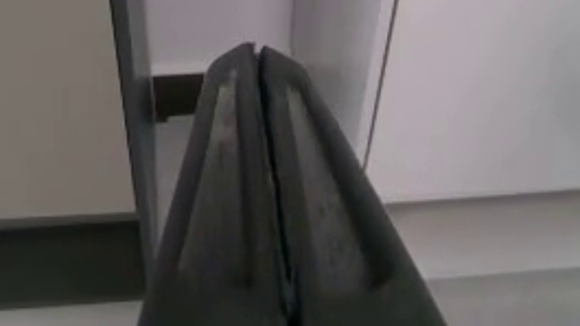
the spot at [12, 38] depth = 44.2 centimeters
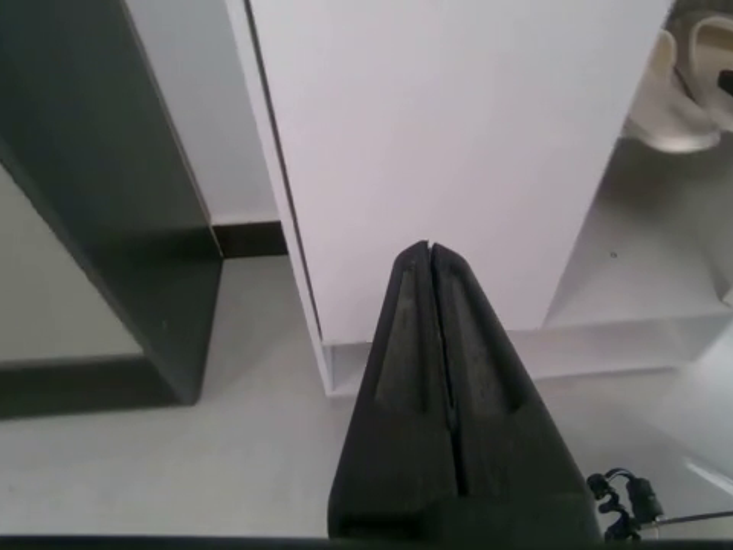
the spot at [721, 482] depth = 55.4 centimeters
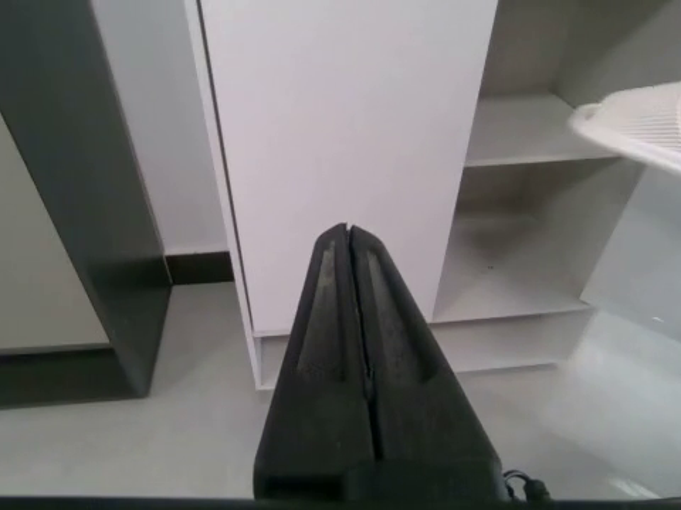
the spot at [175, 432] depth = 63.0 centimeters
